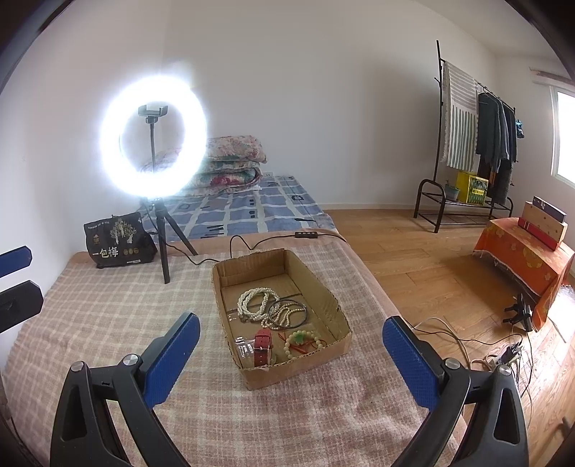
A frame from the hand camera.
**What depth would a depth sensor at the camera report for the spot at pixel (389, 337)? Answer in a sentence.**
The photo places the spot at pixel (389, 337) at a depth of 9.6 cm.

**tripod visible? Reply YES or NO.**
YES

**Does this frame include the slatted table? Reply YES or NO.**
NO

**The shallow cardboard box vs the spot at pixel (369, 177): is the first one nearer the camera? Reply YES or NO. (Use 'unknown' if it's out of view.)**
YES

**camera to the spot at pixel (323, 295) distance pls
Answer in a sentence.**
Along the camera's viewing axis, the spot at pixel (323, 295) is 37.2 cm out.

